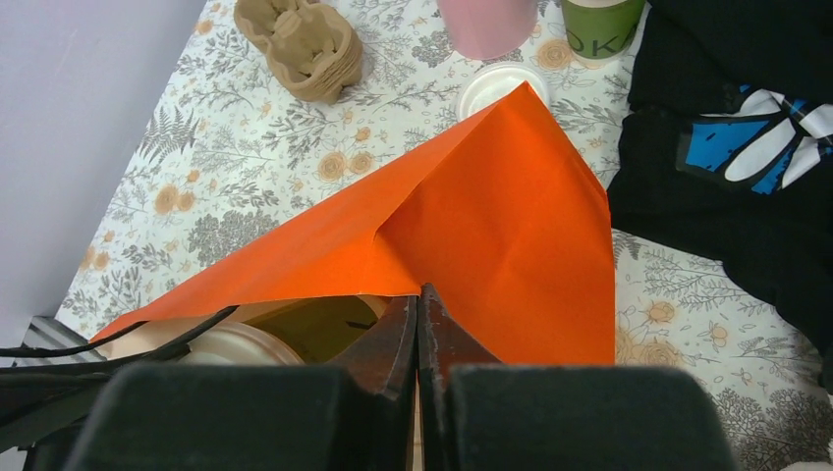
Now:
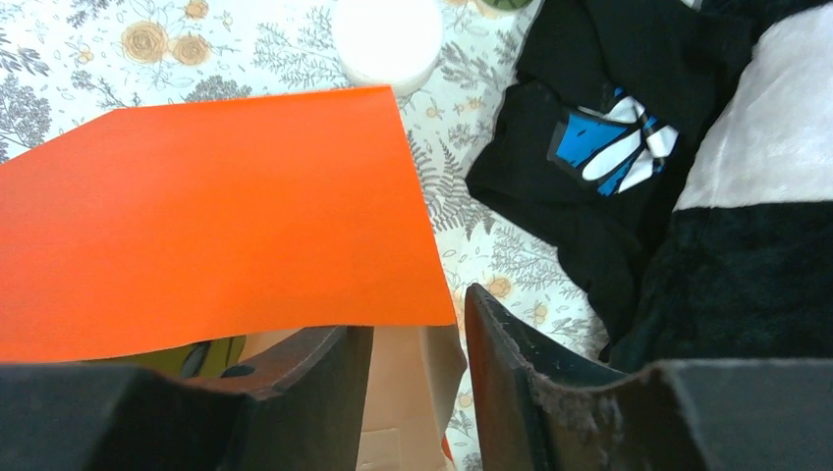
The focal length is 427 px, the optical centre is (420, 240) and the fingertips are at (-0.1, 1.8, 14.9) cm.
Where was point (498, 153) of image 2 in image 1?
[625, 178]
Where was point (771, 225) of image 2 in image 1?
out of view
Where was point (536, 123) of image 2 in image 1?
[656, 140]
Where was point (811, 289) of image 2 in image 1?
out of view
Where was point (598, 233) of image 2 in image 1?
[767, 235]
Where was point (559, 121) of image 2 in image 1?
[681, 132]
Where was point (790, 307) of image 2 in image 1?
out of view
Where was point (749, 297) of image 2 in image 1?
out of view
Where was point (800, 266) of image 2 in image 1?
out of view
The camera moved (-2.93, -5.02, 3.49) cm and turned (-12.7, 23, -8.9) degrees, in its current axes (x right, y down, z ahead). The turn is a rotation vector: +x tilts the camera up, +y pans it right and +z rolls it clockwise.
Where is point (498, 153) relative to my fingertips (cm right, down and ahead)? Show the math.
Same point in image 1: (625, 178)
Lens distortion: small
Corrected for the turn = (625, 178) rotated by (12.7, -23, 8.9) degrees = (458, 106)
Disparity in y = 106 − 153 = -47 px
Pixels from centre = 106 − 240 = -134 px
Depth = (focal length × move down − pixels from centre × move ahead) ÷ disparity = (427 × (-5.02) − (-134) × 3.49) ÷ (-47) = (-2143.54 − (-467.66)) ÷ (-47) = -1675.88 ÷ (-47) = 35.7 cm
Right of the camera = (x − centre x) × depth ÷ focal length = (498 − 420) × 35.7 ÷ 427 = 6.5 cm
Down from the camera = (y − centre y) × depth ÷ focal length = (153 − 240) × 35.7 ÷ 427 = -7.3 cm
From the fingertips = (right, down, depth) − fingertips = (6.5, -7.3, 35.7) − (-0.1, 1.8, 14.9) = (6.6, -9.1, 20.8) cm
Would the fingertips close on that exact spot? no
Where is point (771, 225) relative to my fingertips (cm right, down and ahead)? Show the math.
Same point in image 1: out of view, so can't triangulate
Estimated depth ≈ 27.4 cm
Right of the camera ≈ 22.9 cm
Down from the camera ≈ -1.0 cm
From the fingertips = (right, down, depth) − fingertips = (22.9, -1.0, 27.4) − (-0.1, 1.8, 14.9) = (23.0, -2.8, 12.5) cm
Would the fingertips close on that exact spot? no
